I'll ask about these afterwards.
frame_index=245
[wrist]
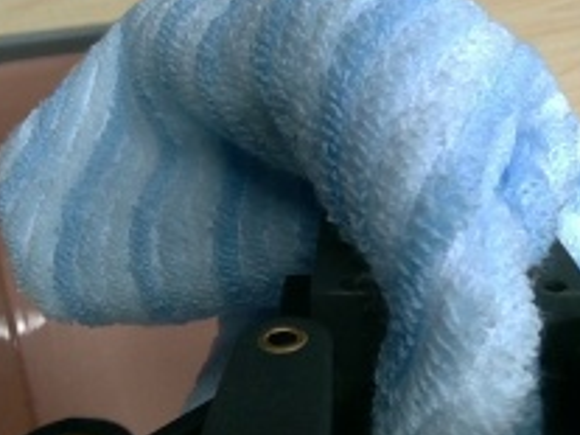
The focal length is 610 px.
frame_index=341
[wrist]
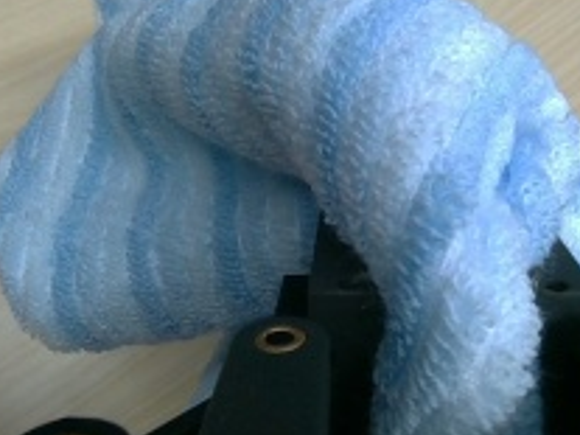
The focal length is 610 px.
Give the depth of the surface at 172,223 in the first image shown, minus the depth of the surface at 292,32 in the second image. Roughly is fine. 30 millimeters.
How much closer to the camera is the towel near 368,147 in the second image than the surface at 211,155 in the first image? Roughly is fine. 41 millimeters.
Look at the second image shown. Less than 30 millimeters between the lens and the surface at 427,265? No.
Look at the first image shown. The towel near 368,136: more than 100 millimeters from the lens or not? No.
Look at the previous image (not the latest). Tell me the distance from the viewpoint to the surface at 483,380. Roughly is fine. 69 millimeters.
